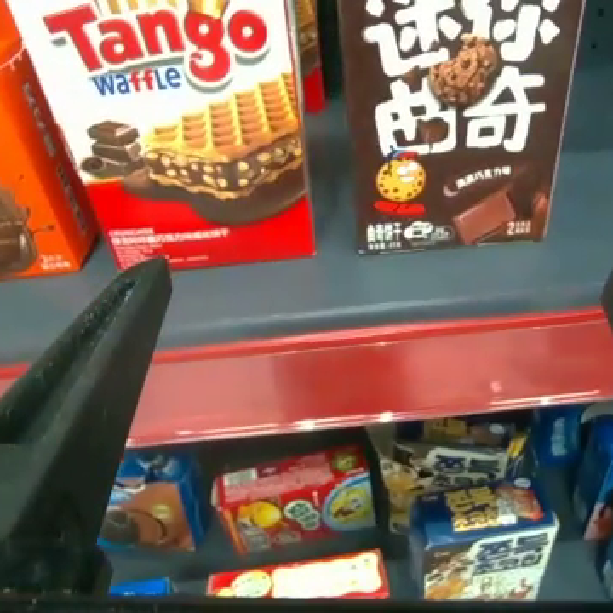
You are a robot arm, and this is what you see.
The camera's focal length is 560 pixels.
Operator: Which is at less depth: the waffle box at pixel 166,70 or the dark blue cracker box at pixel 484,527? Tell me briefly.
Robot: Should be the waffle box.
Operator: How far away from the viewer does the chocolate box at pixel 457,65 sit, in m? Tell me briefly.
Robot: Maybe 0.211 m.
Operator: What is the Euclidean distance between the waffle box at pixel 166,70 and the chocolate box at pixel 457,65, in m? Tell me briefly.
Robot: roughly 0.111 m
Operator: Sanity check: how long is the red box at pixel 292,501 really, in m? Tell me briefly.
Robot: 0.154 m.
Operator: Tell me the distance from the viewpoint to the red box at pixel 292,501. Answer in m. Answer in a sentence.
Robot: It's about 0.576 m away.
